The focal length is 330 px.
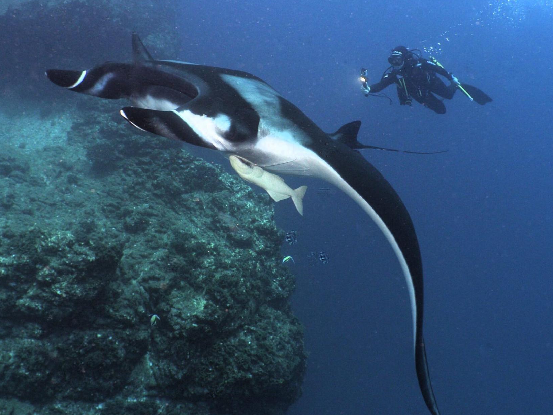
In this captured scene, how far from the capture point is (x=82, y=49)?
47.7 feet

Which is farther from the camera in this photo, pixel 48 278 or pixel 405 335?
pixel 405 335

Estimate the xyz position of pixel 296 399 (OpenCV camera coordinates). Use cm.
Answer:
(47, 431, 765)

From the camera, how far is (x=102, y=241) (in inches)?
177

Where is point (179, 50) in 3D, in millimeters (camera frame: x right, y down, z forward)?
(-5982, -9765, 20247)

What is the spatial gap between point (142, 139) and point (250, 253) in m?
4.33

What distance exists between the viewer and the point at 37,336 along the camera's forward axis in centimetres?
424

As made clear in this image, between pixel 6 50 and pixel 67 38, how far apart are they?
219cm

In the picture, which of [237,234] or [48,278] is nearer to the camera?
[48,278]

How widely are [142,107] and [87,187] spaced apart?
776 cm

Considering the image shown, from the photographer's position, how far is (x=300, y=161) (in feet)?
4.50

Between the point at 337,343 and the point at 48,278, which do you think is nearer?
the point at 48,278

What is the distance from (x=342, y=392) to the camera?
62.6 ft

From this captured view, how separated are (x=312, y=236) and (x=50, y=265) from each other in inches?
824

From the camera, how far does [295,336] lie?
6.53 meters

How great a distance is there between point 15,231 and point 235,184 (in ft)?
15.3

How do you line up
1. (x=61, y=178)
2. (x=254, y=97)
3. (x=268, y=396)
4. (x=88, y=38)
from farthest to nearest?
(x=88, y=38)
(x=61, y=178)
(x=268, y=396)
(x=254, y=97)

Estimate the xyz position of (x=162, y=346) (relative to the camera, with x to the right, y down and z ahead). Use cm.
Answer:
(-162, 197, 487)

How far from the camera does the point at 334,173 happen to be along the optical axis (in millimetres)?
1279

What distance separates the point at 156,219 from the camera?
6417 millimetres

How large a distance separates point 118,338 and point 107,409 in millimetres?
896

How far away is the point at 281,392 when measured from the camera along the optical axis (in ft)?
20.7

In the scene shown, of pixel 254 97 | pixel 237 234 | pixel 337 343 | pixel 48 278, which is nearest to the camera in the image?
pixel 254 97
